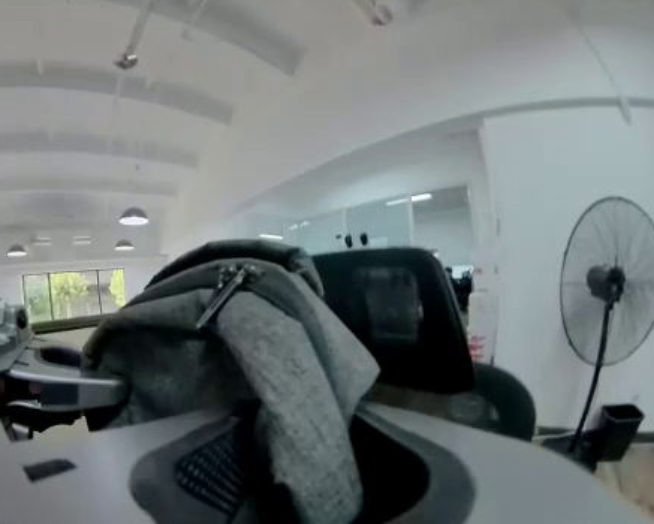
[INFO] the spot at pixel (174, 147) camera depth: 353.6 cm.
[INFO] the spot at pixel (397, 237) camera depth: 364.7 cm.
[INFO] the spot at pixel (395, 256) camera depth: 26.8 cm.
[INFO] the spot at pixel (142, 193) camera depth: 414.7 cm.
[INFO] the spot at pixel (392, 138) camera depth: 170.1 cm.
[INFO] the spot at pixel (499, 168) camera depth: 127.8 cm.
